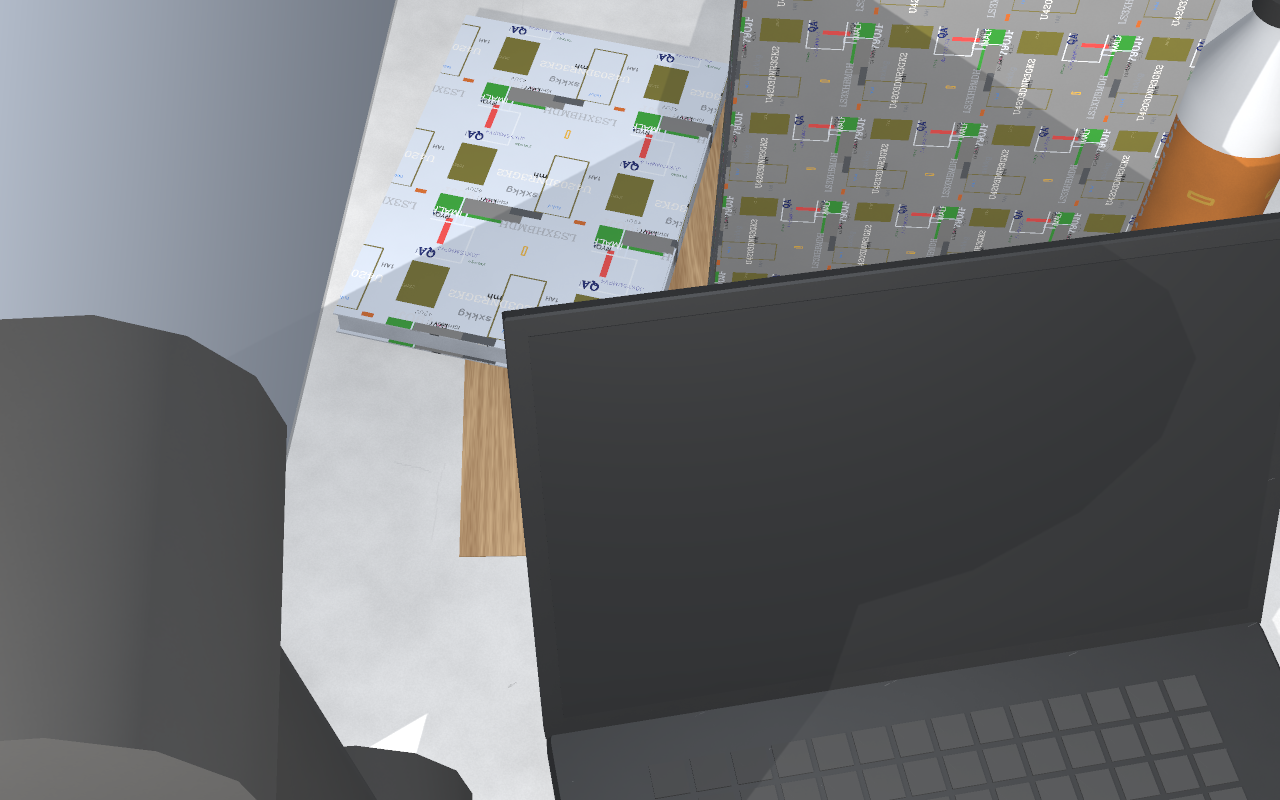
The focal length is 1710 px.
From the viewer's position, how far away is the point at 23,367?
14.41 inches

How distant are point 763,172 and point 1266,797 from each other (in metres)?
0.363

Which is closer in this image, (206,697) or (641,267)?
(206,697)

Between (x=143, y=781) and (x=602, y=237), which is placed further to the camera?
(x=602, y=237)

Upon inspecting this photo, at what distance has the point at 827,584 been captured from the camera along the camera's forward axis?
76.9 centimetres

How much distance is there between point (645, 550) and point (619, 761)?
0.105 m

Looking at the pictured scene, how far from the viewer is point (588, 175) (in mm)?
982

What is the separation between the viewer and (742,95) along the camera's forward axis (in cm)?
74.5

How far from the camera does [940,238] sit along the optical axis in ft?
2.673

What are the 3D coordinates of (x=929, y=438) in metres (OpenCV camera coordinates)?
(0.125, 0.017, 0.740)

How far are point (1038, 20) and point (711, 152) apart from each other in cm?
33.7

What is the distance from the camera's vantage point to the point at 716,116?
101.6cm

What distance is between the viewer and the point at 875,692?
0.800 meters

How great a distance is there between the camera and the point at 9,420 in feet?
1.174

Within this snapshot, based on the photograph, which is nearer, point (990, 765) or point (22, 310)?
point (990, 765)

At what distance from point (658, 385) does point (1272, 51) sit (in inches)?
14.19

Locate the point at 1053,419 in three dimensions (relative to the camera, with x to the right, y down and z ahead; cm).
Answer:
(18.0, 0.9, 74.7)
